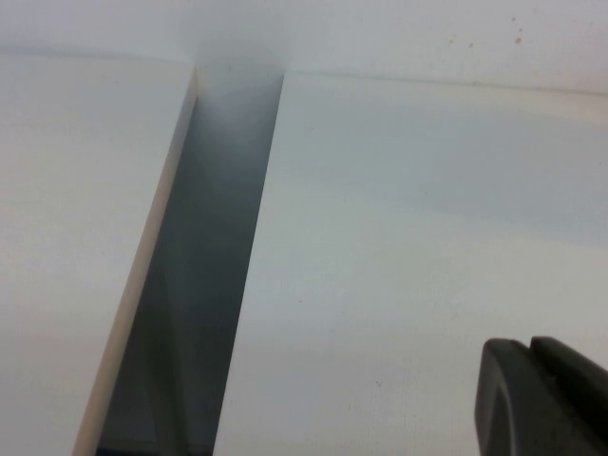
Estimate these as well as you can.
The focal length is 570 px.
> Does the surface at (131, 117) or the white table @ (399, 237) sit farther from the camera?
The surface at (131, 117)
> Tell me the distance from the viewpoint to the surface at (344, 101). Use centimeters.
56.7 centimeters
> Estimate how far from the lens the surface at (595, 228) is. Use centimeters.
41.7 centimeters
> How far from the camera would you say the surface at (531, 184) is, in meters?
0.460 meters
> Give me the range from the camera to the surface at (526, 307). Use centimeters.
35.1 centimeters
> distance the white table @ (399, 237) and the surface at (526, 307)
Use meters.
0.094 meters
